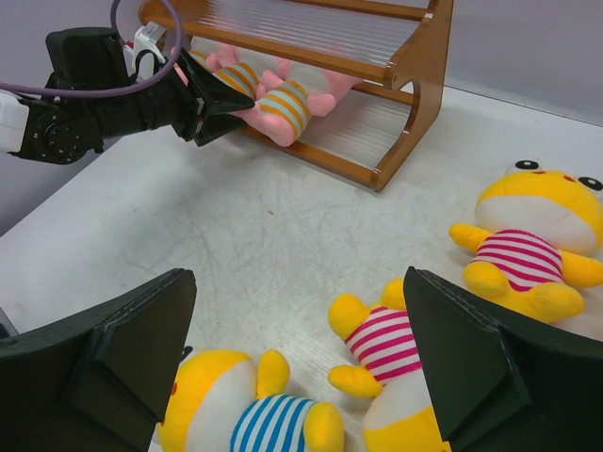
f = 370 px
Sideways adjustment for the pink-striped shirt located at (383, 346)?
right 7.8cm
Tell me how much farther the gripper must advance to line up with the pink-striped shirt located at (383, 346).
around 4.9cm
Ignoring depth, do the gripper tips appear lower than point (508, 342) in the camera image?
no
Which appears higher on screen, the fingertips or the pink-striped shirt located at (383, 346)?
the fingertips
